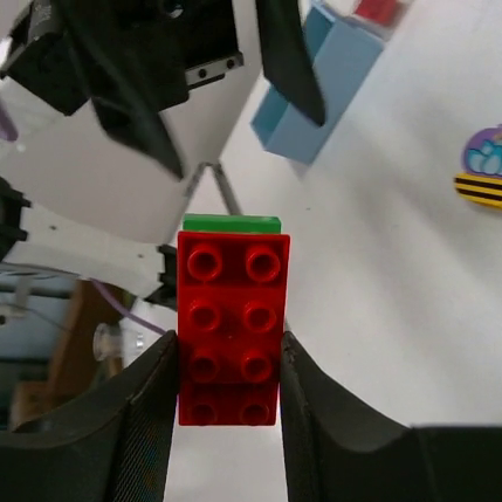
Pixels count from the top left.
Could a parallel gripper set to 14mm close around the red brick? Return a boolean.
false

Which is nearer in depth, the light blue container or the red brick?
the red brick

